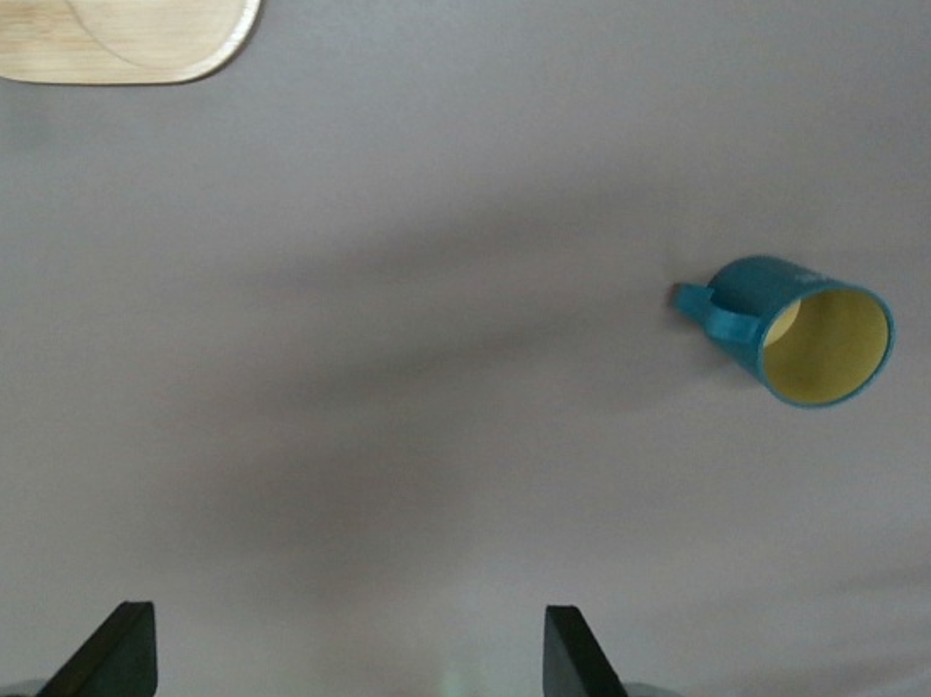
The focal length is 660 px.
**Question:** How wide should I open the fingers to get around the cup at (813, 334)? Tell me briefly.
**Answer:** Side to side, the width of the cup at (813, 334) is about 7.0cm.

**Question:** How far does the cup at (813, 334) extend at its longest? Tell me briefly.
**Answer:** The longest visible dimension of the cup at (813, 334) is 11.6cm.

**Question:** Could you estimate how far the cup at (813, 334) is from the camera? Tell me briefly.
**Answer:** The cup at (813, 334) sits 46.1cm from the camera.

